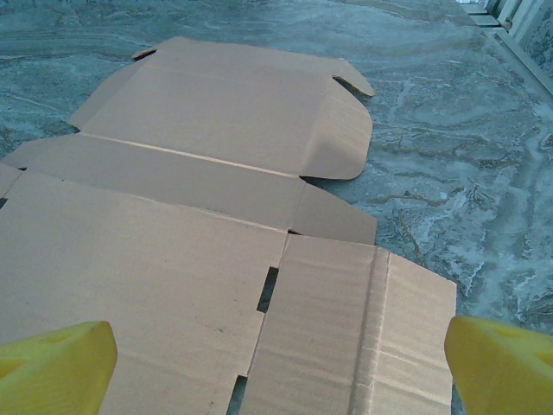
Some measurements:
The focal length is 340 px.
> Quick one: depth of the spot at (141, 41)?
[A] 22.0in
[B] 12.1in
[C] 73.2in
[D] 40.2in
B
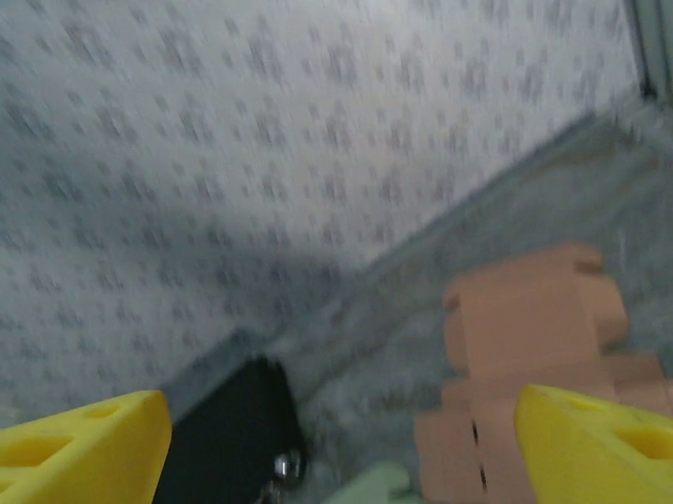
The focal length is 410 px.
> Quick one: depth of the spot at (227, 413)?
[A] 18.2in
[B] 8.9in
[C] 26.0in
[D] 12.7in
C
